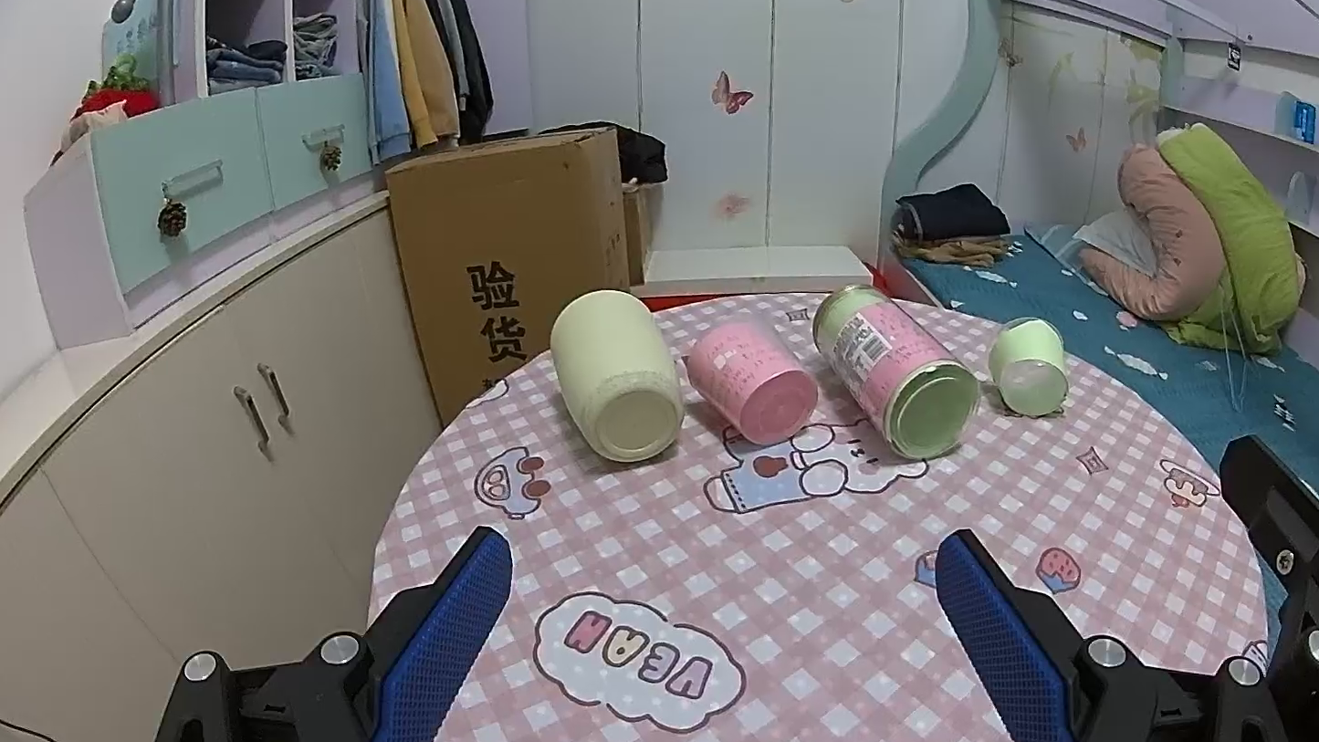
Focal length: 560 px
Operator: Estimate how far from the lens the cardboard box located at (639, 204) is.
A. 55.3 inches
B. 35.4 inches
Robot: A. 55.3 inches
Operator: How long would a straight line from the cardboard box located at (639, 204) to the pink cup located at (746, 373) be?
A. 46.7 inches
B. 69.2 inches
C. 152.0 inches
D. 102.6 inches
Robot: A. 46.7 inches
Operator: Estimate the physical length of the pink cup from the picture.
A. 3.3 inches
B. 1.6 inches
C. 0.8 inches
Robot: A. 3.3 inches
Operator: gripper aperture needed for the pink cup?
A. 2.2 inches
B. 1.0 inches
Robot: A. 2.2 inches
Operator: What is the depth value of the pink cup?
A. 13.0 inches
B. 18.9 inches
Robot: A. 13.0 inches
